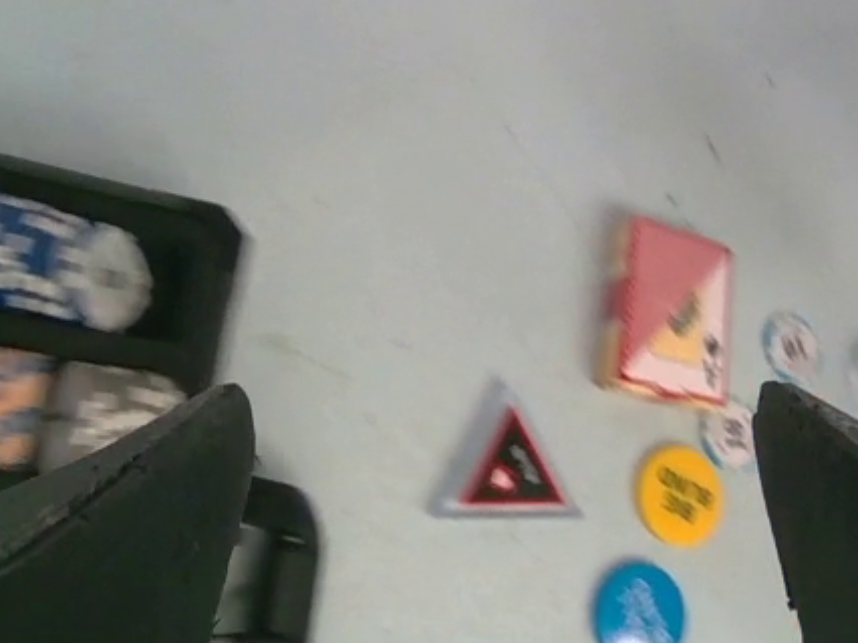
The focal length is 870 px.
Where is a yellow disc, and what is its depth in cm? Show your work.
Position in the image: (679, 488)
Opposite edges: (680, 446), (680, 545)
Size in pixels = 545 - 446 = 99 px
True size: about 4.9 cm
Depth = focal length * true size / size in pixels = 870 * 4.9 / 99 = 43.1 cm
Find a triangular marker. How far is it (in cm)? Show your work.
Position in the image: (502, 486)
Opposite edges: (432, 511), (540, 449)
Size in pixels = sqrt((540 - 432)^2 + (511 - 449)^2) = 125 px
True size: about 5.8 cm
Depth = focal length * true size / size in pixels = 870 * 5.8 / 125 = 40.4 cm
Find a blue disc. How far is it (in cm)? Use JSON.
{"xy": [639, 599], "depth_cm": 41.6}
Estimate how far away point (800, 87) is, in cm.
56.1
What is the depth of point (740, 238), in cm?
50.7
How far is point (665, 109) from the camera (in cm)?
50.7
